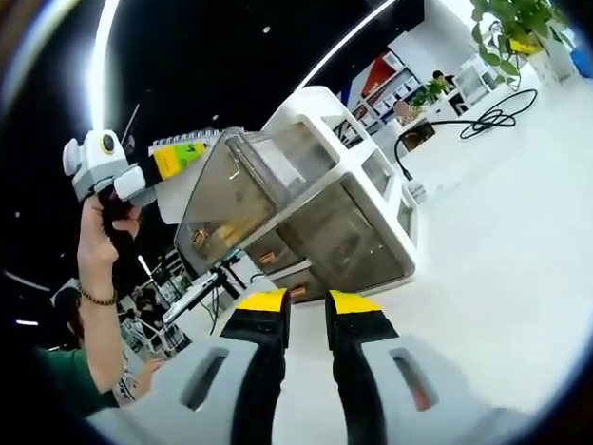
- What's the z-distance of the cabinet @ (318,217) from the camera in meters?
- 0.21 meters
- Compute the norm of the vector from point (409,94) to the cabinet @ (318,217). In meters, please.
- 4.85 meters
- How far away does point (216,119) sit from the point where this was shot in meters?
- 2.79 meters
